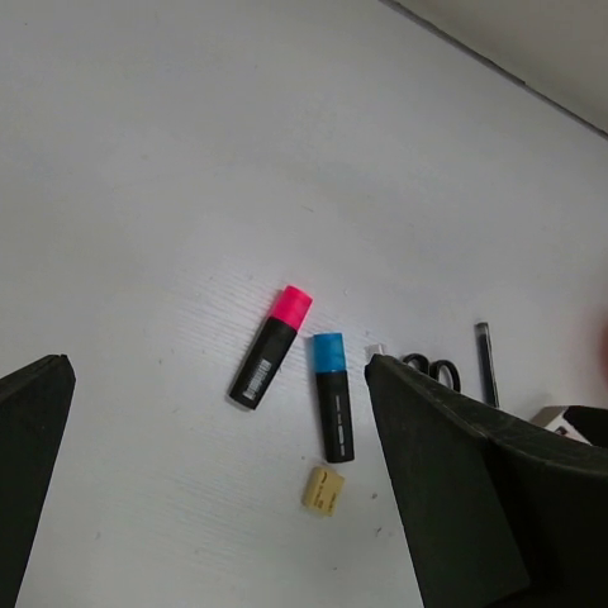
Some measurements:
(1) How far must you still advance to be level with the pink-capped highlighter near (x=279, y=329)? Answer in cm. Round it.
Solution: The pink-capped highlighter near (x=279, y=329): 16 centimetres.
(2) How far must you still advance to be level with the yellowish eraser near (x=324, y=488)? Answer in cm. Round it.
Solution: The yellowish eraser near (x=324, y=488): 5 centimetres.
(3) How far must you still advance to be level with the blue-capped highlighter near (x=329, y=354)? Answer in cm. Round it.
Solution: The blue-capped highlighter near (x=329, y=354): 15 centimetres.
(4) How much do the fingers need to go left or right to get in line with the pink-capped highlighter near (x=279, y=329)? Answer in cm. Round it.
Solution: 4 centimetres to the right, more or less.
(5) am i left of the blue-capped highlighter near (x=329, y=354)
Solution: yes
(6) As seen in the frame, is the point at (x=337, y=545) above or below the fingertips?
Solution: The point at (x=337, y=545) appears below the fingertips in the frame.
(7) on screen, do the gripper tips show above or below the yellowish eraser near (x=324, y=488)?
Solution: The gripper tips appear above the yellowish eraser near (x=324, y=488) in the shot.
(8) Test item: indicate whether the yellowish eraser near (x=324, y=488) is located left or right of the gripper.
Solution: For the yellowish eraser near (x=324, y=488), it's right.
